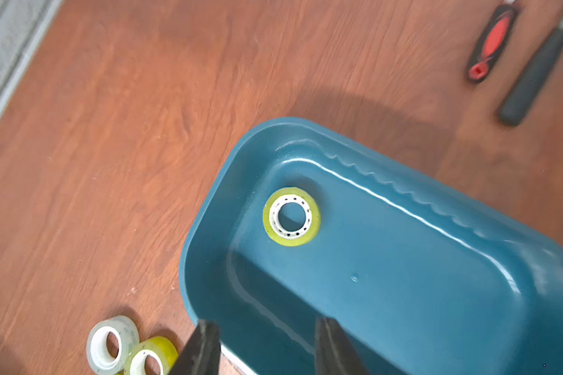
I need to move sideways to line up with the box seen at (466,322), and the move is 0.142 meters right.
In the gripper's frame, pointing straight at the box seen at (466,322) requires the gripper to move down.
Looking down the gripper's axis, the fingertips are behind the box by 0.097 meters.
